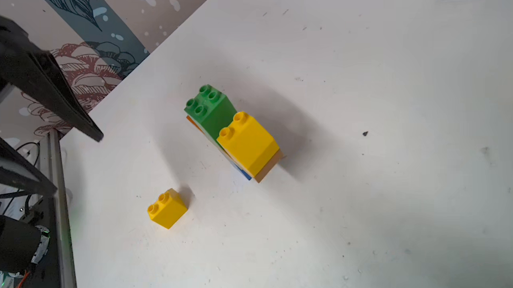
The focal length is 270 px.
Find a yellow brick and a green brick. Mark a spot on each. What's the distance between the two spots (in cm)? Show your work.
Yellow brick: pixel (247, 142), depth ≈ 20.8 cm
Green brick: pixel (209, 108), depth ≈ 22.8 cm
Offset across the image ≈ 4.2 cm
Depth offset = 22.8 - 20.8 = 2.0 cm
Total distance = √(offset across the image² + depth offset²) = √(4.2² + 2.0²) = 4.7 cm
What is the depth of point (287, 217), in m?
0.250
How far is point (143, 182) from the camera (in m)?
0.366
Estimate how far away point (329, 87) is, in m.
0.301
